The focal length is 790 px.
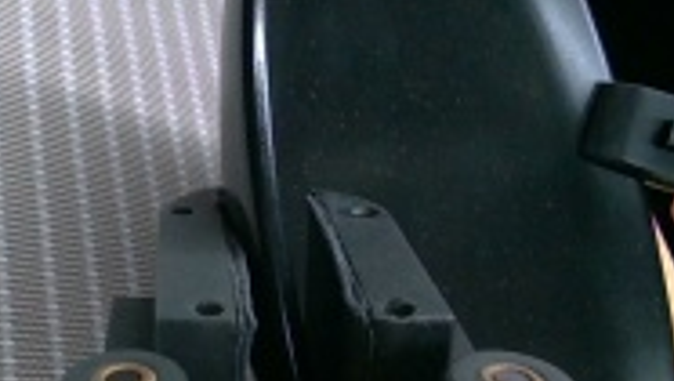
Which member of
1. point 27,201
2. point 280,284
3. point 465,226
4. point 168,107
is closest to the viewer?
point 280,284

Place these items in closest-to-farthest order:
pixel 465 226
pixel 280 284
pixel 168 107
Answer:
1. pixel 280 284
2. pixel 465 226
3. pixel 168 107

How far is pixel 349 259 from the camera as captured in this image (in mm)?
89

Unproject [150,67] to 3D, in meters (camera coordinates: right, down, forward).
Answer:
(-0.059, -0.039, 0.242)

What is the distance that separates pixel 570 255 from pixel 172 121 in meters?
0.123

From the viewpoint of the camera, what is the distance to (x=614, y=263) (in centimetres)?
25.0

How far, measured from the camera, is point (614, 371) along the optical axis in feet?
0.774

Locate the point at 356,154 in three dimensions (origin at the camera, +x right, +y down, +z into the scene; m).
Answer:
(0.004, -0.008, 0.177)

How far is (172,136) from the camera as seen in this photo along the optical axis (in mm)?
235

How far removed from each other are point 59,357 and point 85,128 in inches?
2.63

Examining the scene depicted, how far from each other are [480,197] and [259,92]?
127 mm

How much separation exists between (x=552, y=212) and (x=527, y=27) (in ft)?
0.185

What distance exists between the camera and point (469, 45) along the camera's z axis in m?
0.227

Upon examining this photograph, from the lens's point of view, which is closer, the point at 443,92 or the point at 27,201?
the point at 27,201

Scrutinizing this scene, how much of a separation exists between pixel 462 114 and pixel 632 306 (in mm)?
82

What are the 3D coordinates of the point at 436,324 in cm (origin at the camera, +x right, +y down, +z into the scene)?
(0.9, 1.3, 7.8)

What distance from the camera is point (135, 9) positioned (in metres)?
0.248

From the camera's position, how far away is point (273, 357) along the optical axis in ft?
0.298

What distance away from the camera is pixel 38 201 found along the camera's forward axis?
18.3 centimetres

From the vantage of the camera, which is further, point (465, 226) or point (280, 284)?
point (465, 226)

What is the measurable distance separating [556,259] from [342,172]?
8.9 centimetres

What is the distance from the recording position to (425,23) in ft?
0.700

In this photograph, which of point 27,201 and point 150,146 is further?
point 150,146
